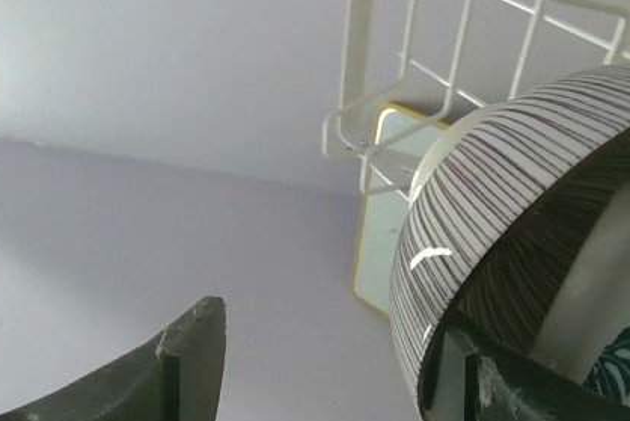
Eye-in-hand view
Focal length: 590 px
Please say distance from gripper finger tip until the brown-and-white bowl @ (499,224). -> Around 5.3 cm.
